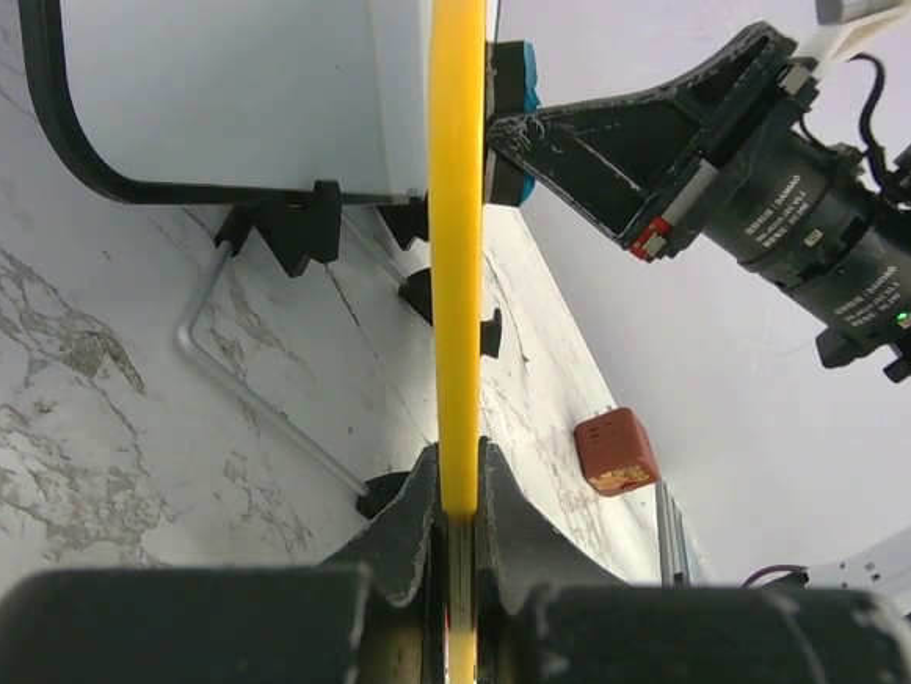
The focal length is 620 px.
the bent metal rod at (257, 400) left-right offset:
Left 7.4 cm
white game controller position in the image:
Not in this picture
